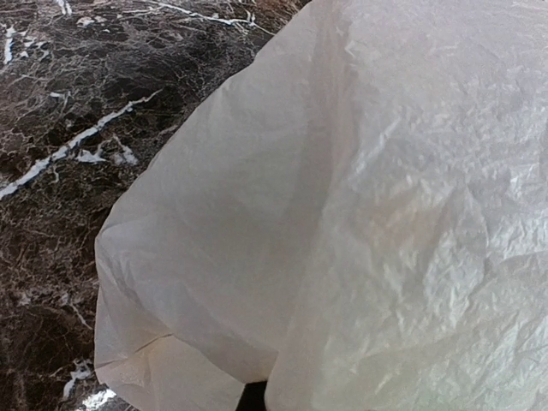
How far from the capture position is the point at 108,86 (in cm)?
18.7

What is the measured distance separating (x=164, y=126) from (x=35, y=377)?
196 mm

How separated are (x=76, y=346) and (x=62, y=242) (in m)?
0.062

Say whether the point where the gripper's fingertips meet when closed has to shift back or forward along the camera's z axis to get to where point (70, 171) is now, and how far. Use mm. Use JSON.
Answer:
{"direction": "forward", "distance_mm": 66}

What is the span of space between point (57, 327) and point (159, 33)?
25.3cm

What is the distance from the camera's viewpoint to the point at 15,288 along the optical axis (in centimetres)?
11.9

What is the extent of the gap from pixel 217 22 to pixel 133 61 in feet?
0.427

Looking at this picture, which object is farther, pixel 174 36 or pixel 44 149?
pixel 174 36

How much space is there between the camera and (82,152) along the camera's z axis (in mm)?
166

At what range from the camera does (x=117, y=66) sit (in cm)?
19.6

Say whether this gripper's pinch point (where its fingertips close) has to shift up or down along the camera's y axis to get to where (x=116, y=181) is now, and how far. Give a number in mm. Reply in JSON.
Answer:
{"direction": "up", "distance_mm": 71}

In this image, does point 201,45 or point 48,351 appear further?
point 201,45

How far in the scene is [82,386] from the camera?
126mm

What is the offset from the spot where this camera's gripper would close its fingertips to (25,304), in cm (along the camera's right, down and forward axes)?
(-13.9, 0.1, 2.8)

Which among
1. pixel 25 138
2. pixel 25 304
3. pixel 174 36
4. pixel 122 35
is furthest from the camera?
pixel 174 36

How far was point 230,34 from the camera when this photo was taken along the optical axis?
11.59 inches

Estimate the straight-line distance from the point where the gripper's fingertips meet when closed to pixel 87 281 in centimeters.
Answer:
12.4

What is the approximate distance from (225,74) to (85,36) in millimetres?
141

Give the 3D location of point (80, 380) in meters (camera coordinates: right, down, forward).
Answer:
(-0.109, 0.101, 0.127)

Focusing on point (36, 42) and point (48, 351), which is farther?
point (36, 42)

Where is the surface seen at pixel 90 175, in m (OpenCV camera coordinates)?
(-0.115, -0.021, 0.167)

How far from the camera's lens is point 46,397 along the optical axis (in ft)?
0.360

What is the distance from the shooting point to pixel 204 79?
0.251 m

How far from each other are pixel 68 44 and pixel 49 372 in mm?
231

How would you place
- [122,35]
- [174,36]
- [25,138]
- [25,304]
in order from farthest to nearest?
[174,36] → [122,35] → [25,138] → [25,304]

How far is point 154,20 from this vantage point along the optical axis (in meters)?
0.230

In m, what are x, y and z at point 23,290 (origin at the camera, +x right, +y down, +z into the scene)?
(-0.138, 0.047, 0.122)
